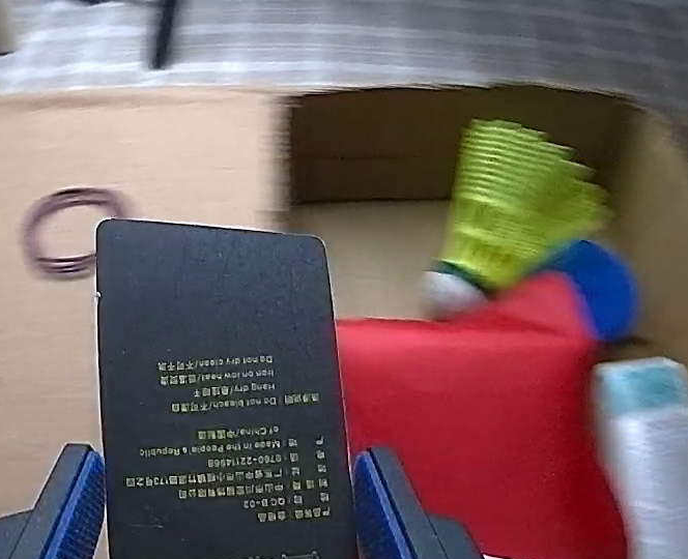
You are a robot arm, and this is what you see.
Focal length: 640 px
[request] Is the flat black card at (219, 365) less than 25 cm from the camera?
[reply] yes
[request] Is the yellow shuttlecock at (519, 189) less than 12 cm from the camera?
[reply] no
[request] Is the open cardboard box at (379, 153) less than 10 cm from the camera?
[reply] no
[request] Is the blue disc at (602, 288) less than 11 cm from the camera?
[reply] no
[request] Is the spot at pixel (212, 339) less than 30 cm from the camera?
[reply] yes
[request] Is the spot at pixel (359, 213) less than 43 cm from the camera?
[reply] yes
